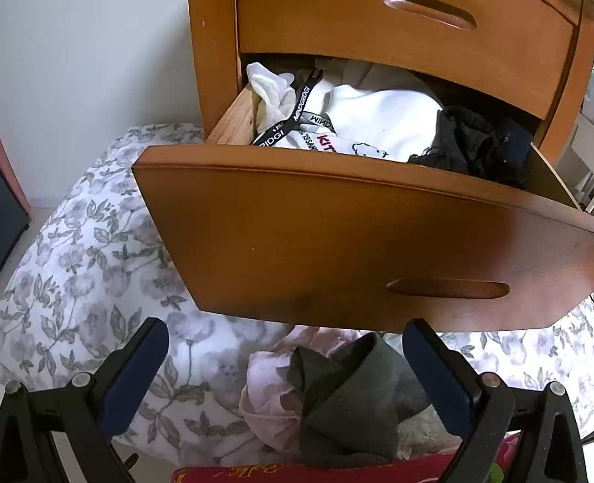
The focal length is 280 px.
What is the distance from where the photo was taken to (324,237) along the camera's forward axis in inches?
5.34

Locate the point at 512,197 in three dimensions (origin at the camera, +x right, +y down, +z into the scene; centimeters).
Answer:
(10.8, -2.2, 10.8)

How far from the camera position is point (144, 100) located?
62.9 centimetres

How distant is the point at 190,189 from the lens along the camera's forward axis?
0.388 ft

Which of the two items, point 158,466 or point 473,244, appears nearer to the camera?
point 473,244

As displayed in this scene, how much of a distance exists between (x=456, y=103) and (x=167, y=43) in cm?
64.3

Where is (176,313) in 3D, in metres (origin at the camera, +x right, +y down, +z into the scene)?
(-0.159, 0.096, 0.337)

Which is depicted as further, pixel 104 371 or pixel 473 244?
pixel 473 244

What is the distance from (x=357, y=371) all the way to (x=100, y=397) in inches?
8.88

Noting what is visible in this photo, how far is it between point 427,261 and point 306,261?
67 mm

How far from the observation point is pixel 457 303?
0.176 metres

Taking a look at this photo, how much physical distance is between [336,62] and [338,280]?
271 millimetres

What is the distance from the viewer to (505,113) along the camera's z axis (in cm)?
26.0

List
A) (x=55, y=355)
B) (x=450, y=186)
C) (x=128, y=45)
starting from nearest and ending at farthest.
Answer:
1. (x=450, y=186)
2. (x=55, y=355)
3. (x=128, y=45)

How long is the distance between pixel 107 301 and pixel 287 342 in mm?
270

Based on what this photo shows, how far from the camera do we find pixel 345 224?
127mm

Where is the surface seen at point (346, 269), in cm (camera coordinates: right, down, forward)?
(2.8, 1.6, 15.4)

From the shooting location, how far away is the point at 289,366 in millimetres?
268

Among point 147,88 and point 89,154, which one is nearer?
point 147,88

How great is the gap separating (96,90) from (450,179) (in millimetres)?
929

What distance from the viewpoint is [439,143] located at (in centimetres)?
25.7

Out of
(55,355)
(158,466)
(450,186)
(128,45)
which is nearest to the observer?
(450,186)

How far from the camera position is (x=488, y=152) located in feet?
0.794
